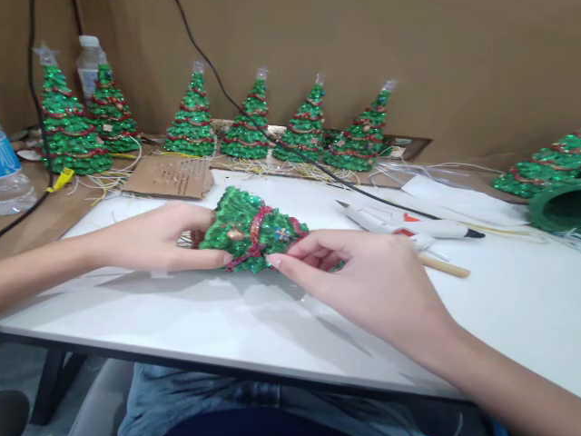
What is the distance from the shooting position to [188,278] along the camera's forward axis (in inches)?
9.80

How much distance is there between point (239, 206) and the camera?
0.751ft

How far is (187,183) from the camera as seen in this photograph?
0.407m

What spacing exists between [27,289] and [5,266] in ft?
0.081

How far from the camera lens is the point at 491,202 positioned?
1.816ft

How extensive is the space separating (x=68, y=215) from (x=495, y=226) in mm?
566

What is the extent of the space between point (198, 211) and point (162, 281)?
9.7cm

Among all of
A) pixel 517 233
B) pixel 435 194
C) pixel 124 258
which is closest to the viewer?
pixel 124 258

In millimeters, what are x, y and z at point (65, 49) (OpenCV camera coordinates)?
(-389, -395, 449)

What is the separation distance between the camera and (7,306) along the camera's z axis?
146 mm

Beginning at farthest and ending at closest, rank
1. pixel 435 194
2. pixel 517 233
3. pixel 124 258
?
pixel 435 194 → pixel 517 233 → pixel 124 258

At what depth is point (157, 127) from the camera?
1.971ft

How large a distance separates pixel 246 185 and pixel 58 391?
33.73 inches

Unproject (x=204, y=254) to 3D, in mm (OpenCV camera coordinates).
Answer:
(-60, 34, 195)

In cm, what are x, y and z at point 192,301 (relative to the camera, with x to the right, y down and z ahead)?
(-8.1, 9.3, 22.5)

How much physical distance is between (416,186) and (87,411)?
70.7 centimetres

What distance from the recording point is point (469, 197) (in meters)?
0.556

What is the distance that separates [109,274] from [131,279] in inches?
0.92

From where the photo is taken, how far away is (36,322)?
167 mm

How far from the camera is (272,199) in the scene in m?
0.447

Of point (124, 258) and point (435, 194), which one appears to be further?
point (435, 194)
